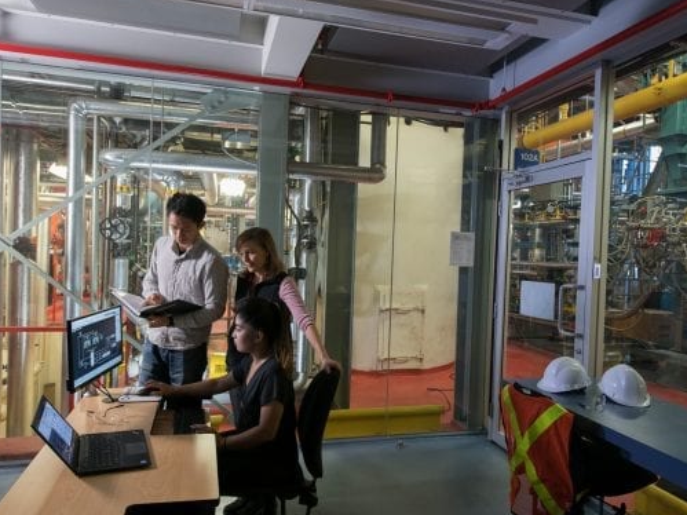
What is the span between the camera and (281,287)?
7.51ft

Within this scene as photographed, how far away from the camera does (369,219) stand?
3.93 meters

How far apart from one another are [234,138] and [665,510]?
11.0ft

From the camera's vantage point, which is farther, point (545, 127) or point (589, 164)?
point (545, 127)

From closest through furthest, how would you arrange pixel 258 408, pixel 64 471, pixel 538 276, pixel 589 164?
pixel 64 471 < pixel 258 408 < pixel 589 164 < pixel 538 276

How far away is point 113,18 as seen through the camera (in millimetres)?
2610

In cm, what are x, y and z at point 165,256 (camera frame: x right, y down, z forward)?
(-85, 0, 234)

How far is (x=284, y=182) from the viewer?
3.28 m

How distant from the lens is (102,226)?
3.20m

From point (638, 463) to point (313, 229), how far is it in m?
2.48

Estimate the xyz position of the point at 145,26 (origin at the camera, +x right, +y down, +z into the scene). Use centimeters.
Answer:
(-109, -126, 268)

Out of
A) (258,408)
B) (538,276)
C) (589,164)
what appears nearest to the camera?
(258,408)

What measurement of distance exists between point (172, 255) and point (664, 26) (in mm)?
2503

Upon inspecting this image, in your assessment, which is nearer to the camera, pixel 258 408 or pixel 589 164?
pixel 258 408

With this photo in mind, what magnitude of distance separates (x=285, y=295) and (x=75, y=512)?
4.14 ft

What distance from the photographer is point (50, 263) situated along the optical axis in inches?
128

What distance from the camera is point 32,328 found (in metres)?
3.03

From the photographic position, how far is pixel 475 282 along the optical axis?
3.73 metres

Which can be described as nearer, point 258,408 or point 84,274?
point 258,408

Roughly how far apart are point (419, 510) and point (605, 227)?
184 centimetres

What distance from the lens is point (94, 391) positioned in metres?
2.21

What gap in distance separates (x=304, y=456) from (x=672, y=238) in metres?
3.91

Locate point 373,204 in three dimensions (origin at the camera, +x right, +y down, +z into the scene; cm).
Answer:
(24, -42, 392)
